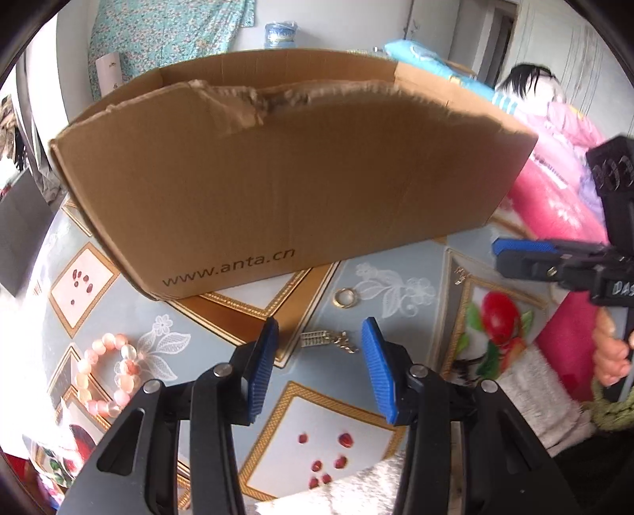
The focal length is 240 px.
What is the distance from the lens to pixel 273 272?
0.467 ft

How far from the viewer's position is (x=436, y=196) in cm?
13.5

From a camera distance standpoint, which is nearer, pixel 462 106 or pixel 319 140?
pixel 319 140

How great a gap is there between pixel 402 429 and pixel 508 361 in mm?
96

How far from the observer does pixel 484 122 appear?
0.298 feet

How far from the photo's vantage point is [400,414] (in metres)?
0.064

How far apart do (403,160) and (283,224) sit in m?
0.065

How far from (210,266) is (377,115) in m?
0.104

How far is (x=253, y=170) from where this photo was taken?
0.082m

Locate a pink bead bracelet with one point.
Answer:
(107,376)

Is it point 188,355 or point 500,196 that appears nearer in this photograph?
point 188,355

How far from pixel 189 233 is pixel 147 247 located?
0.88 inches

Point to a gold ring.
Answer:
(346, 297)

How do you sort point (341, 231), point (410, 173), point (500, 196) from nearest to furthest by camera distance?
point (410, 173)
point (341, 231)
point (500, 196)

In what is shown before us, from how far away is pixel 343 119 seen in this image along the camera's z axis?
0.076 meters

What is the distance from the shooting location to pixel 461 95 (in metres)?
0.170

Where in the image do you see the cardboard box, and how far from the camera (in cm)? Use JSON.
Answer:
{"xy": [297, 178], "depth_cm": 9.3}

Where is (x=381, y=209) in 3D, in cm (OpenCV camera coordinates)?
(3.5, -3.2, 12.8)

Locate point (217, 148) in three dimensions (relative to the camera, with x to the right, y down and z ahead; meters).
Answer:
(-0.033, -0.039, 0.069)

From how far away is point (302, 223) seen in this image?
4.59 inches
